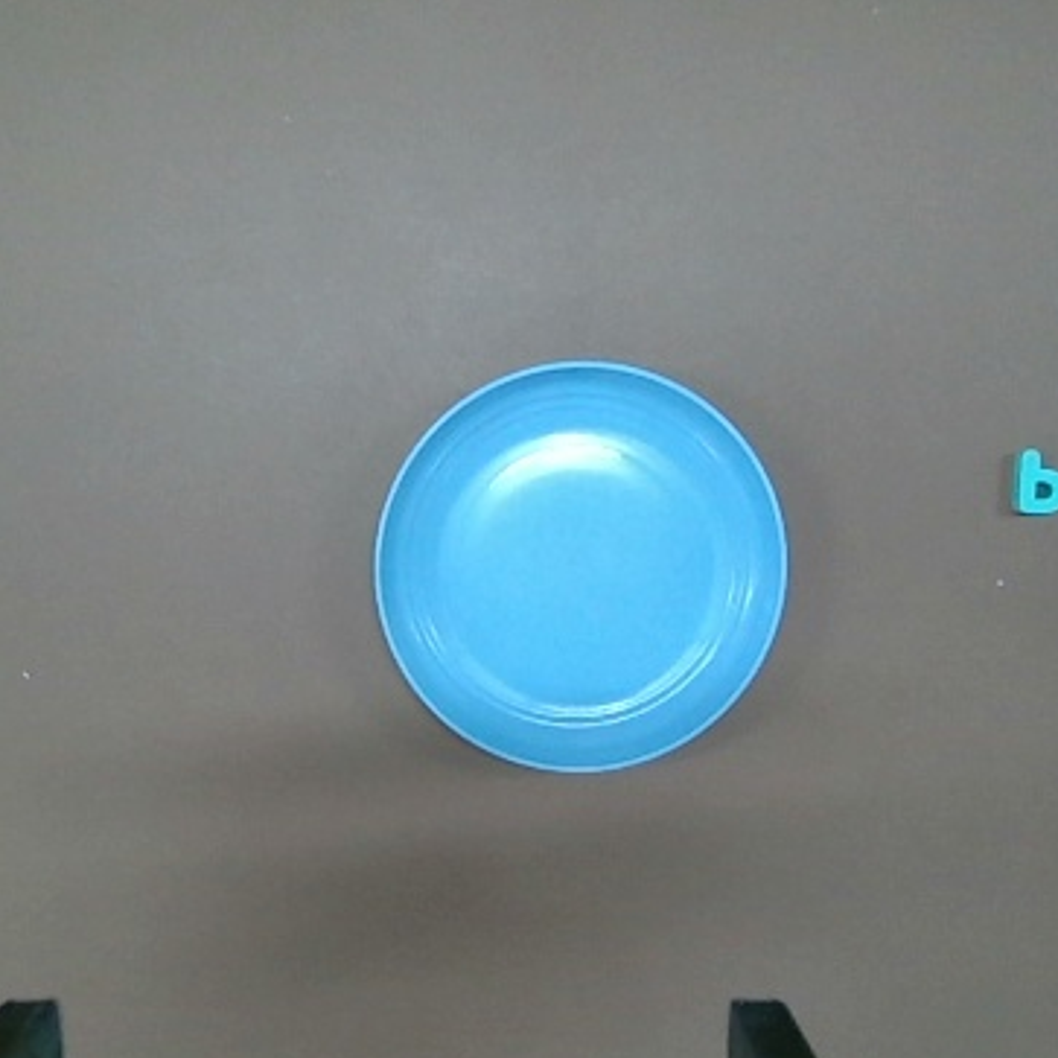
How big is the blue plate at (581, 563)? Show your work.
True size ≈ 19.8 cm
Opposite edges: (374, 566), (788, 566)
Size in the image = 788 - 374 = 414 px
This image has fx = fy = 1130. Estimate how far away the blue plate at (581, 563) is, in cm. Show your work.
Depth = focal length · true size / size in the image = 1130 · 19.8 / 414 = 54.0 cm
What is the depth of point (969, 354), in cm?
55.3
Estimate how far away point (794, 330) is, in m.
0.551
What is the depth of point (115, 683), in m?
0.570
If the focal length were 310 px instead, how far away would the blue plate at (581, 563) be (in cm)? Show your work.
Depth = focal length · true size / size in the image = 310 · 19.8 / 414 = 14.8 cm
